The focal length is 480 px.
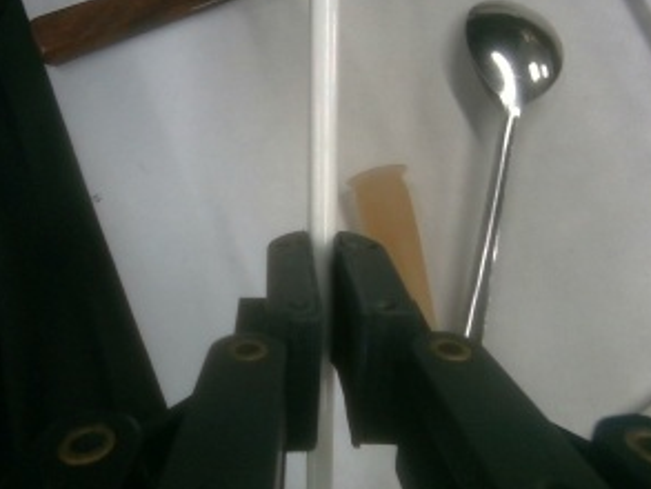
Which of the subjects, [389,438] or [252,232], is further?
[252,232]

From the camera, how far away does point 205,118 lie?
174mm

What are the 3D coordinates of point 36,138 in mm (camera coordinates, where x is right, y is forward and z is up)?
(-142, 223, 52)

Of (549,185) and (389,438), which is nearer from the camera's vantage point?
(389,438)

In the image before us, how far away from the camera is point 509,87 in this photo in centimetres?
17.8

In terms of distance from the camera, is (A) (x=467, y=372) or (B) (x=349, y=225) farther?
(B) (x=349, y=225)

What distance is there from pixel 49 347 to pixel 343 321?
0.180 m

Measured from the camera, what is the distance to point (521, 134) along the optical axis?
188 mm

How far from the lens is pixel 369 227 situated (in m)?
0.165

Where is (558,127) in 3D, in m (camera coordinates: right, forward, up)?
(0.087, 0.190, 0.044)

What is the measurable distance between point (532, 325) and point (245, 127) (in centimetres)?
12.5

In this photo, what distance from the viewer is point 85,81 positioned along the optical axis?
0.170 meters

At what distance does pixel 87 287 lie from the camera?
0.219 m

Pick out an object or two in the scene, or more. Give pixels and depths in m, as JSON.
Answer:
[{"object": "white chopstick", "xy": [321, 105], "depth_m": 0.086}]

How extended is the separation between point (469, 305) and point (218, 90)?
4.71 inches

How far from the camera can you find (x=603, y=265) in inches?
7.29

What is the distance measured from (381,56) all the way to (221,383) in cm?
15.7

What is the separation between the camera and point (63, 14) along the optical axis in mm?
161
